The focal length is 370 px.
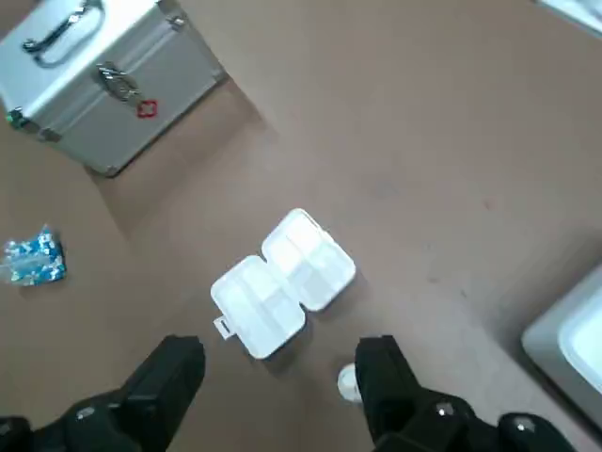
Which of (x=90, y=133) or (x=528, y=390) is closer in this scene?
(x=528, y=390)

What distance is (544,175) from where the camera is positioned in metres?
0.394

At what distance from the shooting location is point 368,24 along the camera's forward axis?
0.517 metres

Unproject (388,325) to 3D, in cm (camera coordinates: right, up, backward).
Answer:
(9.1, -10.4, -39.6)

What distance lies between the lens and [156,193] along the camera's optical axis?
1.764 feet

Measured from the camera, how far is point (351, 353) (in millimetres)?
398

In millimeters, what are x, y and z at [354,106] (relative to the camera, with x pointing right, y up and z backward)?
(67, 164, -485)

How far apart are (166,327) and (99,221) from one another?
0.211m

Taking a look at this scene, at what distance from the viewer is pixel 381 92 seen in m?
0.479

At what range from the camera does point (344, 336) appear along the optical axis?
1.328 feet

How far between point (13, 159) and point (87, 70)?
13.85 inches

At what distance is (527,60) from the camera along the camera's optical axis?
0.436 m

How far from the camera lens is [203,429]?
418 millimetres

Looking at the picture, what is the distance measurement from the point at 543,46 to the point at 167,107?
1.640 ft

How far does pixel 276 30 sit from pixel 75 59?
0.286 metres

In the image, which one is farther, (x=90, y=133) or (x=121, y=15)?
(x=90, y=133)

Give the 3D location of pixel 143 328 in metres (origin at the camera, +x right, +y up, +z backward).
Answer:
(-0.212, -0.130, -0.479)

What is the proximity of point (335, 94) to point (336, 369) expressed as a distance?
353 mm

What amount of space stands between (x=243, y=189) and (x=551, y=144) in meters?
0.373

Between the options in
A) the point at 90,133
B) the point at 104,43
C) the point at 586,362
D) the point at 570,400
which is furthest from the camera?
the point at 90,133

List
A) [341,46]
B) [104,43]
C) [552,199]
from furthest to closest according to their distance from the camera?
[341,46] → [104,43] → [552,199]

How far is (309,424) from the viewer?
38.9cm

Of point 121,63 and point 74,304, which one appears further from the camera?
point 74,304
